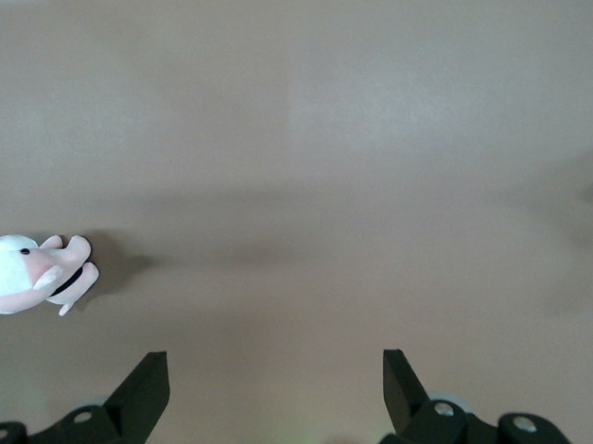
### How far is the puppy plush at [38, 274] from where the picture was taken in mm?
543

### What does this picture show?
A small pink and white soft toy lies at the left edge of a plain, pale surface, with two black gripper fingers reaching in from the bottom.

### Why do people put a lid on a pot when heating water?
A lid keeps the heat in, so the water boils sooner.

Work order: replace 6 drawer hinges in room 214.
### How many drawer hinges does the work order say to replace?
The work order says to replace 6 drawer hinges.

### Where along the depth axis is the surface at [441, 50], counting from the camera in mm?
549

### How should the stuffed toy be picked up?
Gently, around its body.

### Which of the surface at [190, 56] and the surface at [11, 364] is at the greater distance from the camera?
surface at [11, 364]

